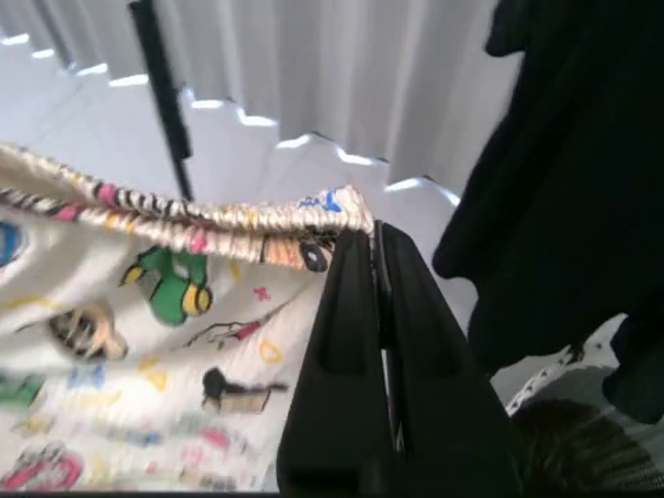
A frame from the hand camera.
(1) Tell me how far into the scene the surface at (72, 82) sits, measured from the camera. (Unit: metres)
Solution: I'd estimate 1.655 metres.
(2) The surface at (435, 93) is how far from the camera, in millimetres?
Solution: Around 1231 millimetres.
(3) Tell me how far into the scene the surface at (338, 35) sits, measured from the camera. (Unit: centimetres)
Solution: Somewhere near 124.9 centimetres.
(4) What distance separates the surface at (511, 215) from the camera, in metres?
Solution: 0.670 metres, roughly.
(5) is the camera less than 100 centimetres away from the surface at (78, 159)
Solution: no
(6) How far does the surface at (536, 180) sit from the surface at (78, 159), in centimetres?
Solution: The distance is about 140.1 centimetres.
